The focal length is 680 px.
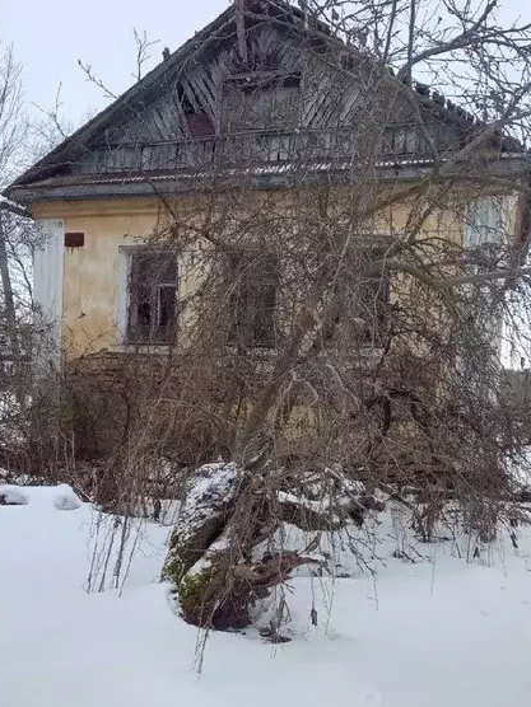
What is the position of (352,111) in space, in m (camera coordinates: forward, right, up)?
(4.35, 0.55, 1.53)

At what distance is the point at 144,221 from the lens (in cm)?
929

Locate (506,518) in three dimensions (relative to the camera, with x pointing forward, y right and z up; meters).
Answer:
(5.08, 1.80, -1.24)

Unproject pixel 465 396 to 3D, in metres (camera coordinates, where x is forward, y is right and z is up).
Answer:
(4.54, 1.33, -0.29)

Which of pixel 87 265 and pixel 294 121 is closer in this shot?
pixel 294 121

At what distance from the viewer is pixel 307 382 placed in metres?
3.33

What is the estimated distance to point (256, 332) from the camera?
443cm

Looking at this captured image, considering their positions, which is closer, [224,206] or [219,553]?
[219,553]

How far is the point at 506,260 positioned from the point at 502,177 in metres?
0.57

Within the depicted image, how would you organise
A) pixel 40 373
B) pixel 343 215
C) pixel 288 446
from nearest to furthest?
pixel 288 446
pixel 343 215
pixel 40 373

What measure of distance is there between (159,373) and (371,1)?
2855mm

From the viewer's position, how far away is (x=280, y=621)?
339cm

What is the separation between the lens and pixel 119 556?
12.1 feet

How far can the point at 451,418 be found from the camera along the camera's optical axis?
4592 mm

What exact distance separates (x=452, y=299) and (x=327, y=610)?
2.01 metres

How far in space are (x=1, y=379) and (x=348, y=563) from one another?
490 centimetres

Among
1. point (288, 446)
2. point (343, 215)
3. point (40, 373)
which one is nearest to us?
point (288, 446)

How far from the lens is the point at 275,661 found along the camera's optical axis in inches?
122

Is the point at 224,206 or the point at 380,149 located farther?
the point at 224,206

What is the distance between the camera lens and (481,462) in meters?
4.54

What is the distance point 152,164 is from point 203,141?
2979mm

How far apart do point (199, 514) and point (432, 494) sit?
1.75m

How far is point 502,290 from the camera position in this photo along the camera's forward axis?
4208 mm
